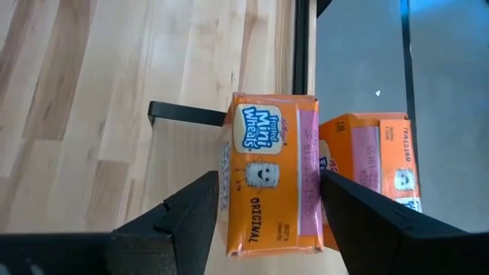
What is the fingertip distance to the orange box at (269, 211)? Give it in centimeters. Number only.
Answer: 1.5
